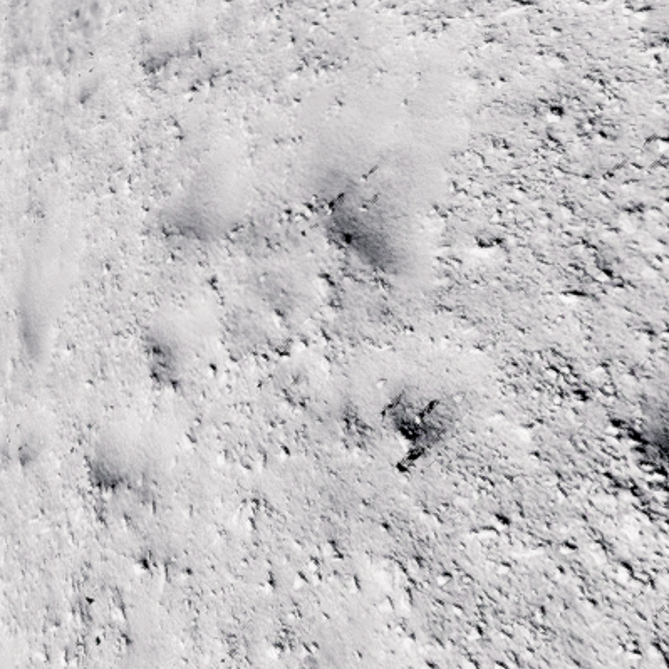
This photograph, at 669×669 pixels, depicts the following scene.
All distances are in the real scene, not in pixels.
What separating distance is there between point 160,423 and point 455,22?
143 inches

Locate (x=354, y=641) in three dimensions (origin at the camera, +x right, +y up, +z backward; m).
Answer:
(0.11, -1.68, -2.99)

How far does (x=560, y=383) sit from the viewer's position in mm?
2729

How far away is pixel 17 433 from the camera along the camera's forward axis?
546 centimetres

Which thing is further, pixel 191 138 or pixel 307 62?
pixel 191 138

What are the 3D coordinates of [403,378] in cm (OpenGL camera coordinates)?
(41, -26, -320)

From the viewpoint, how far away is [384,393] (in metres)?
3.25

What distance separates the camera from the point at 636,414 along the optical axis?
252 cm

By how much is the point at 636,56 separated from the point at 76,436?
16.6 ft

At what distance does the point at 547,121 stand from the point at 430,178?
0.75 meters

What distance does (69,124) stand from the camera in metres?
6.45

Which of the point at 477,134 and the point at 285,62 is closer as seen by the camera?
the point at 477,134

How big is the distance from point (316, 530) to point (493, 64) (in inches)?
123

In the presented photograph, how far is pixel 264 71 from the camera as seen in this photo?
4.60 m

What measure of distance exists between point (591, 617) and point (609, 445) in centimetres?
77

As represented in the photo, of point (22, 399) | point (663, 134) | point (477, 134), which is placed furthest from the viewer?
point (22, 399)

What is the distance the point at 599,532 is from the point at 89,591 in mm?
3750

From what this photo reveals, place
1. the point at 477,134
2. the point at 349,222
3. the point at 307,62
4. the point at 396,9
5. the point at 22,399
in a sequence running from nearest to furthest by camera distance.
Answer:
the point at 477,134 < the point at 349,222 < the point at 396,9 < the point at 307,62 < the point at 22,399

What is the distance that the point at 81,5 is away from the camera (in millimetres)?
7137

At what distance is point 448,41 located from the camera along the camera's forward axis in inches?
143

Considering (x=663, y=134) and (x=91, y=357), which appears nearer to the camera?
(x=663, y=134)

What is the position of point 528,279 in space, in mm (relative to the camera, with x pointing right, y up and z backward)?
(1069, 307, -2940)

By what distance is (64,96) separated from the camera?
6.73 metres
